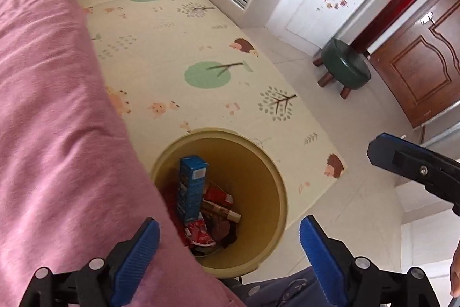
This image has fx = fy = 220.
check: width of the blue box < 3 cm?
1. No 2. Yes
1. No
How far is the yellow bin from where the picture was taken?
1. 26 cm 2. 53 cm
2. 53 cm
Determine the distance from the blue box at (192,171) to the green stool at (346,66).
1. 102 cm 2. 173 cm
1. 102 cm
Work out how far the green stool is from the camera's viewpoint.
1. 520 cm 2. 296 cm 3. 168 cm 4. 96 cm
4. 96 cm
